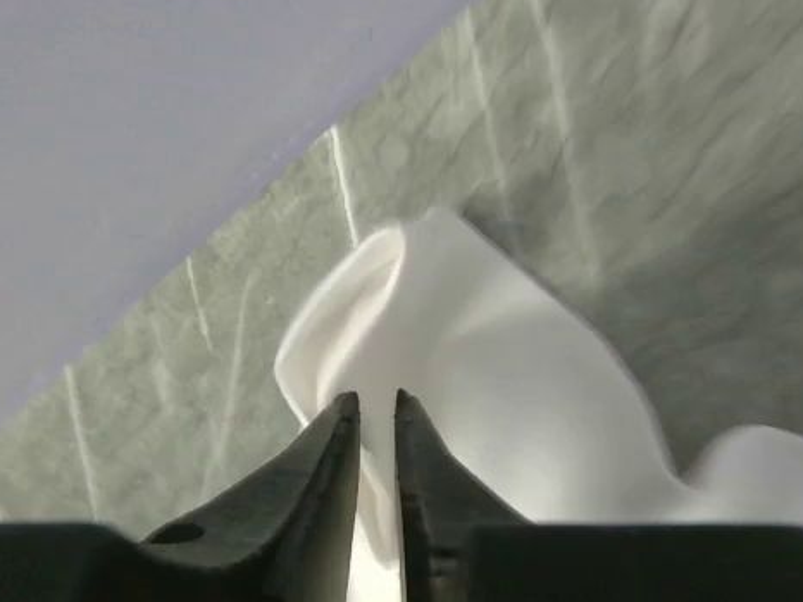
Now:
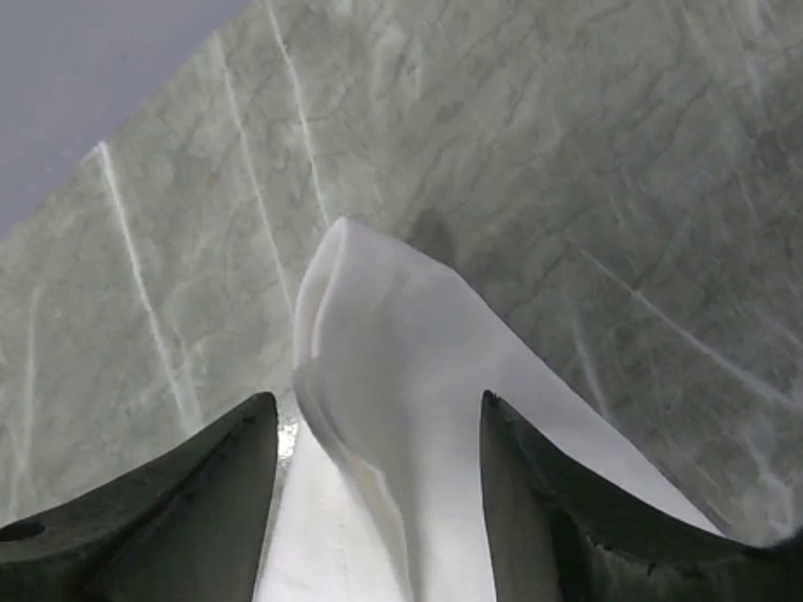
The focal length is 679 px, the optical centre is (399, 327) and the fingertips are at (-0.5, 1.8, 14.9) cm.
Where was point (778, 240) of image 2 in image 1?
out of view
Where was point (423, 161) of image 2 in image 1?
[699, 137]
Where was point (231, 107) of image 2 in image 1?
[477, 86]
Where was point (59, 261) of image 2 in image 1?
[277, 247]
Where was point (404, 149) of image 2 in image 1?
[676, 124]
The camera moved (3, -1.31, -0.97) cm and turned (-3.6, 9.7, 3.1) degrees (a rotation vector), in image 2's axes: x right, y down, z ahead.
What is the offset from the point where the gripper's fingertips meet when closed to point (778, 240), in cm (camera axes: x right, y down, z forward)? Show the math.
Match in image 1: out of view, so can't triangulate
Depth by eye ~ 13.2 cm
Right of the camera = (x - centre x) * depth / focal length = (778 - 399) * 13.2 / 679 = 7.4 cm
Down from the camera = (y - centre y) * depth / focal length = (240 - 327) * 13.2 / 679 = -1.7 cm
Offset = (right, down, depth) - fingertips = (7.4, -1.7, 13.2) - (-0.5, 1.8, 14.9) = (7.9, -3.5, -1.7) cm
Between the fingers? no
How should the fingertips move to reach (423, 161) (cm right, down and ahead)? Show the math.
Match in image 1: (699, 137)
Lens distortion: small
With the camera's turn undone = (699, 137) rotated by (3.6, -9.7, -3.1) degrees = (563, 90)
Disparity in x = 563 - 423 = 140 px
Pixels from centre = 563 - 399 = 164 px
Depth = (focal length * move right - pixels from centre * move ahead) / disparity = (679 * 3 - 164 * (-0.97)) / 140 = (2037 - (-159.08)) / 140 = 2196.08 / 140 = 15.7 cm
Right of the camera = (x - centre x) * depth / focal length = (423 - 399) * 15.7 / 679 = 0.6 cm
Down from the camera = (y - centre y) * depth / focal length = (161 - 327) * 15.7 / 679 = -3.8 cm
Offset = (right, down, depth) - fingertips = (0.6, -3.8, 15.7) - (-0.5, 1.8, 14.9) = (1.1, -5.6, 0.8) cm
Between the fingers? no
